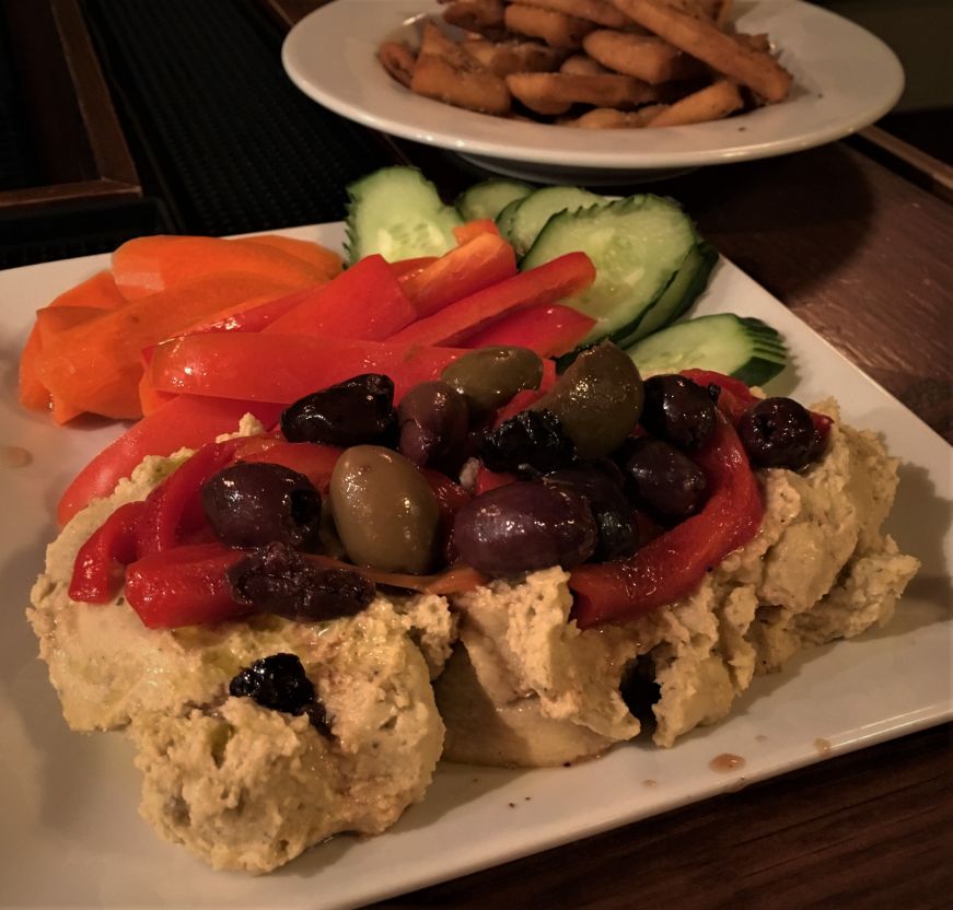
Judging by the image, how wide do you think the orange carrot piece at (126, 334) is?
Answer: 0.025m
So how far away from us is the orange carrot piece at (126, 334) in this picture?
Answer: 0.330m
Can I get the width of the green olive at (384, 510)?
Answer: 0.019m
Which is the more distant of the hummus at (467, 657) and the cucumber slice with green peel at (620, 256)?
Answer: the cucumber slice with green peel
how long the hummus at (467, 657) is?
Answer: 0.152m
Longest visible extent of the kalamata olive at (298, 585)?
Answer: 0.026m
